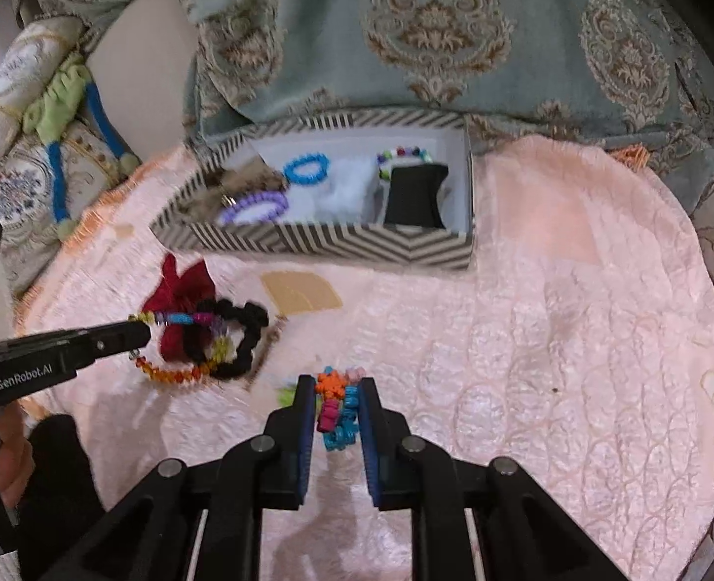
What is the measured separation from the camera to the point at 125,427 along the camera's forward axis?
162 mm

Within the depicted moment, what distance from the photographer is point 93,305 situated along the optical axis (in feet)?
0.833

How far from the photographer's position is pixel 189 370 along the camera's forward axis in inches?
7.31

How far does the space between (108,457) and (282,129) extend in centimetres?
44.3

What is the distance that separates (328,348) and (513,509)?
149 mm

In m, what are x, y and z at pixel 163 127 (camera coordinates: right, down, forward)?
(-0.475, -0.424, 0.565)

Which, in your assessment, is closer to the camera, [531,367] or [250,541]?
[250,541]

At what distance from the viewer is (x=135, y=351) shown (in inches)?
6.49

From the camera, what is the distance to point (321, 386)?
118 millimetres

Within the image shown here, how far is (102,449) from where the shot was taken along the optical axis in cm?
15.1

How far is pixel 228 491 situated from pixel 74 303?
414 mm

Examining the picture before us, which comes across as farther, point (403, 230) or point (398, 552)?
point (403, 230)

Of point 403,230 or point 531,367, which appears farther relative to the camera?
point 403,230

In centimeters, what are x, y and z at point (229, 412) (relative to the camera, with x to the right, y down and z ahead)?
(-7.8, 7.5, 16.4)

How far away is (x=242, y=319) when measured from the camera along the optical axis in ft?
0.626

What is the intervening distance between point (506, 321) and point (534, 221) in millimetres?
115

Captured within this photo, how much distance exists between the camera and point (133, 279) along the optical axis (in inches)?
10.66

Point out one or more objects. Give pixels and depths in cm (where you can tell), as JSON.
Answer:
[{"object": "pink quilted cloth", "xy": [567, 341], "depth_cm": 15.7}, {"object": "colourful flower bead bracelet", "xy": [337, 409]}]
